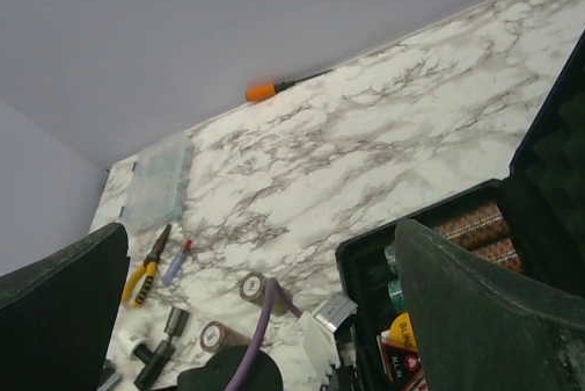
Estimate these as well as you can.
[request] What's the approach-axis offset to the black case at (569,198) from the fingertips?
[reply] Around 16.8 centimetres forward.
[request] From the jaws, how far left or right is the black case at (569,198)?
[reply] Probably 27.7 centimetres to the right.
